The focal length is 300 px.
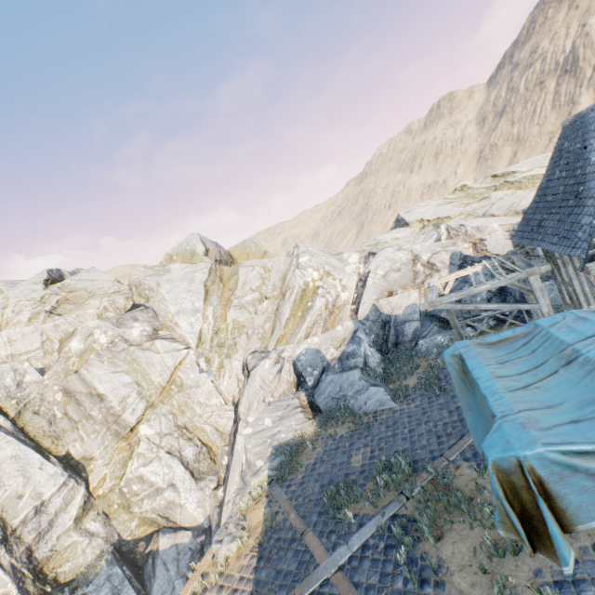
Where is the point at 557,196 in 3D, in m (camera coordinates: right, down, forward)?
(7.74, -3.01, 8.87)

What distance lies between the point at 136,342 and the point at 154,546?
1180cm

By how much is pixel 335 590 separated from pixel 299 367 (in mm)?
10071

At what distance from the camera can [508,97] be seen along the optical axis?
223ft

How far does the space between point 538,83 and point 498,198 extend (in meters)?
58.7

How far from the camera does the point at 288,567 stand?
6793 millimetres

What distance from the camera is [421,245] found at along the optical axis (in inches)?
731

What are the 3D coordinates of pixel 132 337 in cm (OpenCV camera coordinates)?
(-1130, 271, 2038)

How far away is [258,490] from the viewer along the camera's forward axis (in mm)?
9500

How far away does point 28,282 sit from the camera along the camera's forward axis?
2550cm

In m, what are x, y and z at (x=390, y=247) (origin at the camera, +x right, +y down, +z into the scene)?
(5.89, -3.17, 18.94)

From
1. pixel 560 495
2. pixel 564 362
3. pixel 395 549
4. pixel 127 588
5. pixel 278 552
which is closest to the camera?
pixel 560 495

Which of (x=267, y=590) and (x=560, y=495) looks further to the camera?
(x=267, y=590)

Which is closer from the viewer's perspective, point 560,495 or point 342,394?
point 560,495

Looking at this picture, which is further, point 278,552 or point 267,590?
point 278,552

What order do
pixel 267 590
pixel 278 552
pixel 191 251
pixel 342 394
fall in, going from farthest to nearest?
1. pixel 191 251
2. pixel 342 394
3. pixel 278 552
4. pixel 267 590

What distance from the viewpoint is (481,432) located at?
475 centimetres

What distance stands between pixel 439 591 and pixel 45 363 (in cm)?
2517

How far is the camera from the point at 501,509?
354cm

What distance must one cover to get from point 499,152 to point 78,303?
244 ft

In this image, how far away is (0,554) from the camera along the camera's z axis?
14891 millimetres

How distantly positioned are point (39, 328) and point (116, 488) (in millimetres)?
12034

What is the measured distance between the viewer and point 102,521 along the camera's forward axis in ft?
56.6
